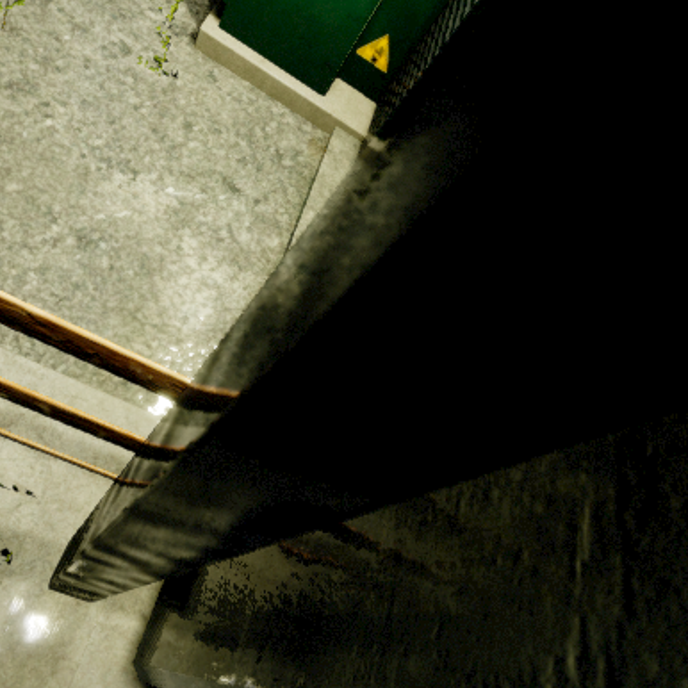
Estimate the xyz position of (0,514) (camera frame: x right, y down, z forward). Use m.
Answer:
(-1.29, 0.64, 2.05)

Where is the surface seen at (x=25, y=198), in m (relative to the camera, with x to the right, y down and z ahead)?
(-1.57, -0.71, 2.78)

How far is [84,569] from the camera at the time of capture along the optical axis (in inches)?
52.5

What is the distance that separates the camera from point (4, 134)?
287cm

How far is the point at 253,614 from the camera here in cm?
126

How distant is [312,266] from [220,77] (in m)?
3.89

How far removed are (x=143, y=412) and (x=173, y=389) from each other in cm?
112

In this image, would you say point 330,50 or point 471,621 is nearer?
point 471,621

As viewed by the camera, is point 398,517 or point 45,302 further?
point 45,302

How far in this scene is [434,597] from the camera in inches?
29.6

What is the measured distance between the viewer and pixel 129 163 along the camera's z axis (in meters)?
3.17

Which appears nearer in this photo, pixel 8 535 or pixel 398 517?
pixel 398 517

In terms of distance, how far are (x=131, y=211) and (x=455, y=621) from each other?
9.44 ft

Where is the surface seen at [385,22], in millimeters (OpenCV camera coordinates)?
(259, -2063, 3796)

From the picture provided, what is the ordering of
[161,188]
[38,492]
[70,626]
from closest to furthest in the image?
[70,626]
[38,492]
[161,188]

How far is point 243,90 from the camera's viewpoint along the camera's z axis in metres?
3.86

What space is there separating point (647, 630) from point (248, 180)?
341 centimetres

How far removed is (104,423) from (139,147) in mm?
2028

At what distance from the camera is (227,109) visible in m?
3.71

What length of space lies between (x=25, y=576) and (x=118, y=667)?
48cm

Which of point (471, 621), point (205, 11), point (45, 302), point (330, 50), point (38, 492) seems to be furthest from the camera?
point (205, 11)

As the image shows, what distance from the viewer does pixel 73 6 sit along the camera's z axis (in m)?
3.44

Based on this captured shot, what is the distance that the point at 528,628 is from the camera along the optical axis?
60cm
